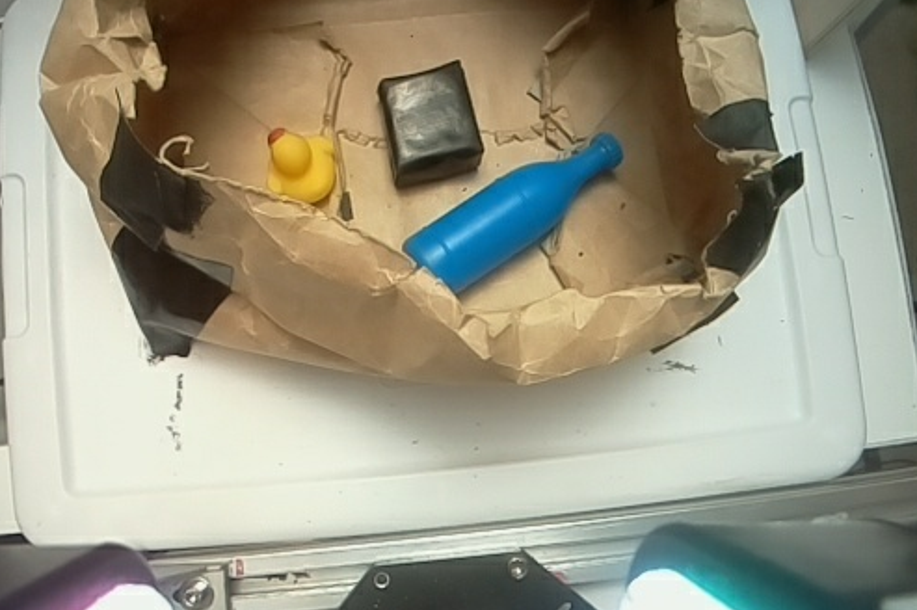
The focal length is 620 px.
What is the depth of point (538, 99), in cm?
30.4
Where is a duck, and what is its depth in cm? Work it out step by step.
Position in the image: (302, 175)
Edge pixels: (270, 165), (335, 165)
Size in the image = 335 - 270 = 65 px
True size: about 3.0 cm
Depth = focal length * true size / size in the image = 620 * 3.0 / 65 = 28.6 cm
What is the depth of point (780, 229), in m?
0.297
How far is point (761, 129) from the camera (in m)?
0.185
